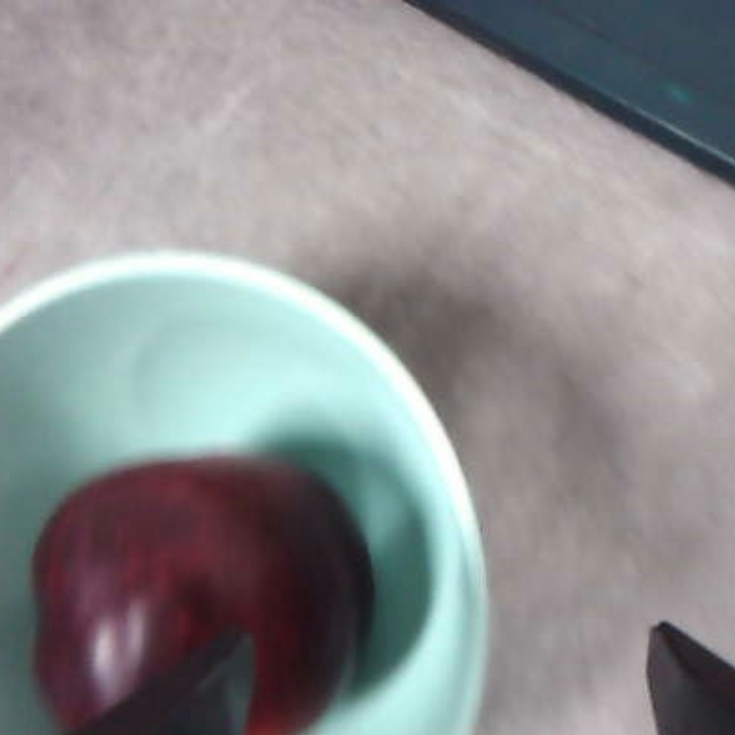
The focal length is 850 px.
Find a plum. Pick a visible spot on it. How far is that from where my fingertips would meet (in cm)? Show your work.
Where the fingertips would meet: at (453, 653), depth ≈ 12.3 cm
Plum: at (164, 555), depth ≈ 14.4 cm
Forward = object depth − fingertip depth = 14.4 − 12.3 = 2.1 cm
Right of the fingertips ≈ -4.9 cm
Down from the fingertips ≈ -1.2 cm
Total distance = √(forward² + right² + down²) = √(2.1² + (-4.9)² + (-1.2)²) = 5.5 cm
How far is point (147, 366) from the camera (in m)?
0.184
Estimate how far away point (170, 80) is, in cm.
21.7
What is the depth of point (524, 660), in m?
0.183
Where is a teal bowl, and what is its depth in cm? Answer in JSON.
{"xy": [140, 357], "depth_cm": 18.1}
